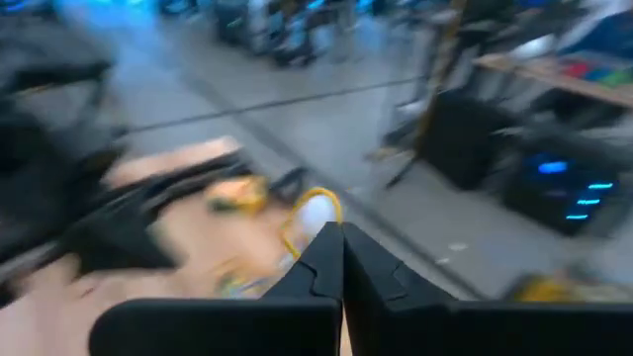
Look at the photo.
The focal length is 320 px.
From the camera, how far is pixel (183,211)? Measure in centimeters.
60.4 cm

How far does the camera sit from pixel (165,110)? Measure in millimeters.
2801 mm

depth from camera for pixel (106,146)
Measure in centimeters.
26.7 cm

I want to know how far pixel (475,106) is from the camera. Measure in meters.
2.183 m

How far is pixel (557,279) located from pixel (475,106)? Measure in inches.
88.3 in

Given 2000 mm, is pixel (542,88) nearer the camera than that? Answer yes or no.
no

